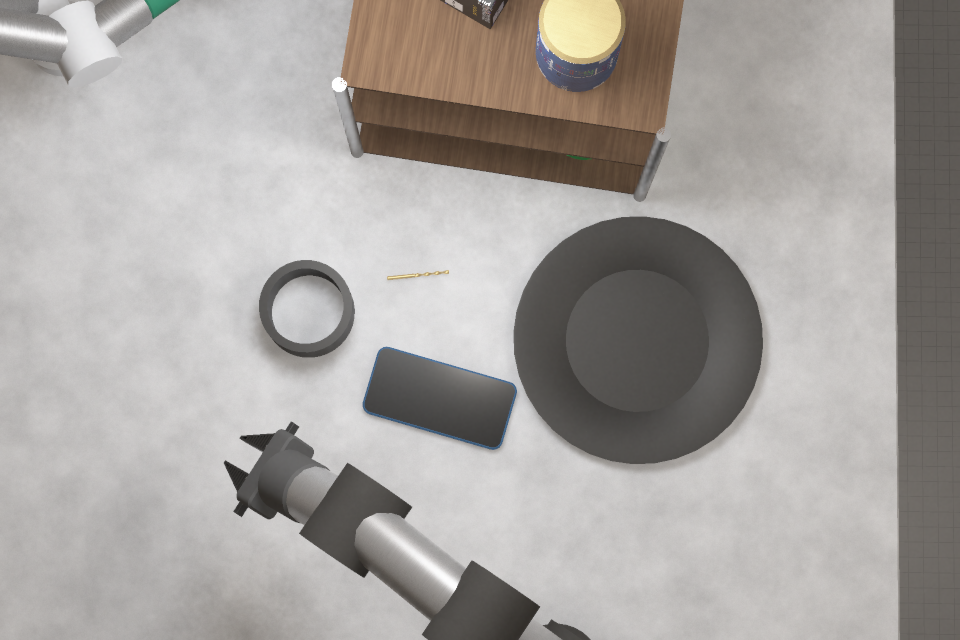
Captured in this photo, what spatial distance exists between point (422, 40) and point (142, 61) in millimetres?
420

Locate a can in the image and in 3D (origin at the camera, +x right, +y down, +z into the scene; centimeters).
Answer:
(579, 42), at (8.4, -23.5, 183.5)

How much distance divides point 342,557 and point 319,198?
0.503 metres

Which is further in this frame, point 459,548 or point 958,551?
point 958,551

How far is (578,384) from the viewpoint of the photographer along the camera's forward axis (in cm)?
219.5

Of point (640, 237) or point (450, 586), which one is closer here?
point (450, 586)

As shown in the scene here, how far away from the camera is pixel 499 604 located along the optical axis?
176.4cm

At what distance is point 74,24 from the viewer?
203.2 cm

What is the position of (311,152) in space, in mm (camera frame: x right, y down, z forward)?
(-174, -173, 2231)

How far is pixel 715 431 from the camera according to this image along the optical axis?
218.0 cm

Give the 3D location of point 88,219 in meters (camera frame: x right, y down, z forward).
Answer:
(-0.402, -0.103, 2.222)

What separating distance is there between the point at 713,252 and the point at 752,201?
0.233 feet

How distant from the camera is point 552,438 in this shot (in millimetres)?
2193

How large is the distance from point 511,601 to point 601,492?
17.10 inches

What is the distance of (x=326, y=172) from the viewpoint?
2.228 m

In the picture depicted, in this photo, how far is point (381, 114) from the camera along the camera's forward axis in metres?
2.085

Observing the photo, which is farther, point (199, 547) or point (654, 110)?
point (199, 547)

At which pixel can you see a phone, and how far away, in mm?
[439,398], 2190 mm

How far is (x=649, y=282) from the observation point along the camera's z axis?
86.99 inches
